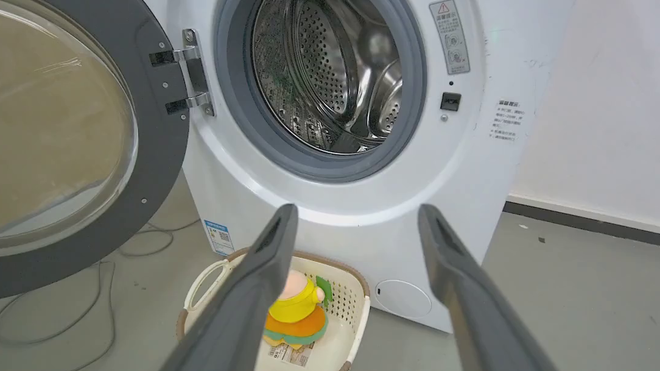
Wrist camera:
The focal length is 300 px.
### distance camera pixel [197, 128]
Around 58.1 centimeters

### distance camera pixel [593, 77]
Around 67.0 centimeters

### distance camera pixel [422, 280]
Around 53.5 centimeters

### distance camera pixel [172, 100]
Around 50.1 centimeters

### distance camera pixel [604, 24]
Around 61.6 centimeters

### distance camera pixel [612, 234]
Around 81.3 centimeters

